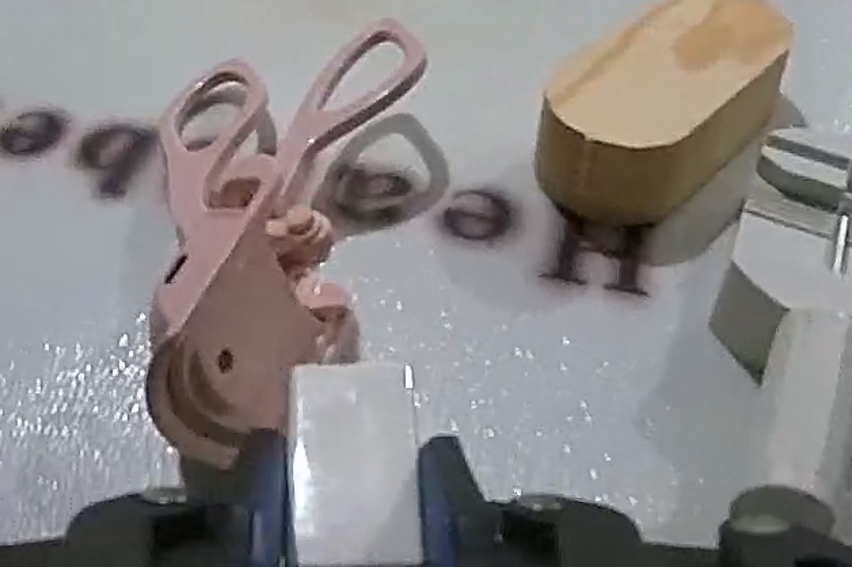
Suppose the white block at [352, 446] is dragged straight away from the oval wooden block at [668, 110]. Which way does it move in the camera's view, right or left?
Left
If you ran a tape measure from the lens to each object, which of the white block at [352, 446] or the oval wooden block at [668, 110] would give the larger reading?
The oval wooden block
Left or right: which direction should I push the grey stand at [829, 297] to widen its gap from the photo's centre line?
Right
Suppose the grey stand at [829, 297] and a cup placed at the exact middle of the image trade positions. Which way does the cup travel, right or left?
Right
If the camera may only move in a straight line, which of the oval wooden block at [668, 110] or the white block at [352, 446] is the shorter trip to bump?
The white block
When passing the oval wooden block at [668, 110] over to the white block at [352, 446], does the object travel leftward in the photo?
Yes
